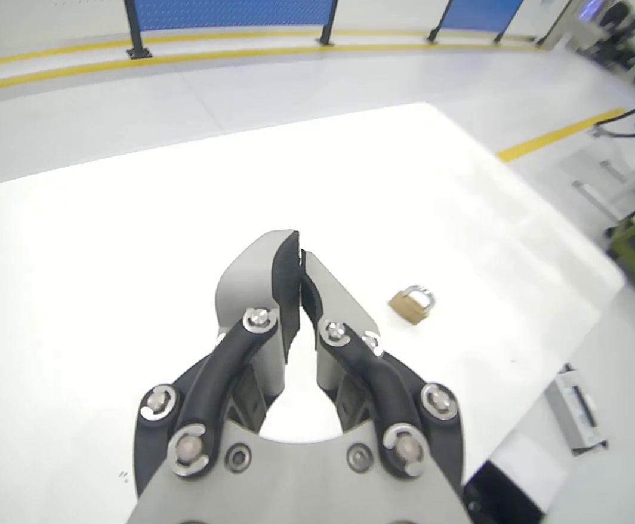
(1) What's the camera's distance to the lock at pixel (412, 304)? Answer in a sentence.
Solution: The estimated depth of the lock at pixel (412, 304) from the camera is 356 mm.
(2) Tell me how far it is between the lock at pixel (412, 304) and point (33, 492). Answer in a sentence.
Solution: A straight line from the lock at pixel (412, 304) to point (33, 492) would be 409 mm long.
(3) Camera distance of point (560, 28)? Answer in a sentence.
Solution: Along the camera's viewing axis, point (560, 28) is 3784 mm out.
(4) Guess how far point (97, 163) is from the lens. Answer in a sentence.
Solution: The camera is separated from point (97, 163) by 399 mm.
